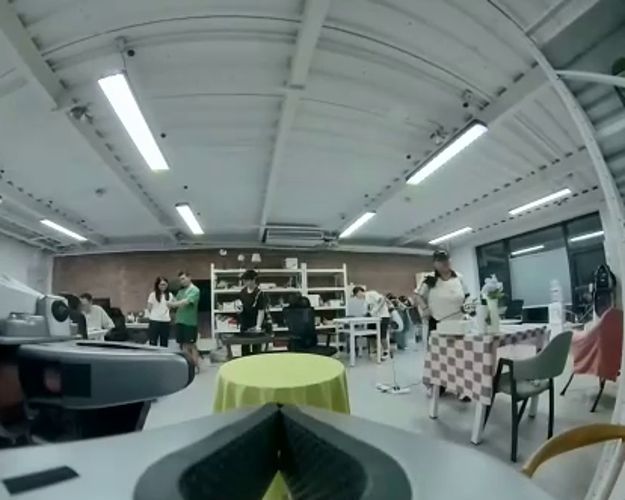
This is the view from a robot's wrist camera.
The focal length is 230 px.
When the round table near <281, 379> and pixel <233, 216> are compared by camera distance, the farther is pixel <233, 216>.
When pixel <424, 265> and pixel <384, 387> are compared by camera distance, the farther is pixel <424, 265>.
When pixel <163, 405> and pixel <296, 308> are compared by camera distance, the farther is pixel <296, 308>.
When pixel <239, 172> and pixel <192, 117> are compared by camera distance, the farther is pixel <239, 172>.
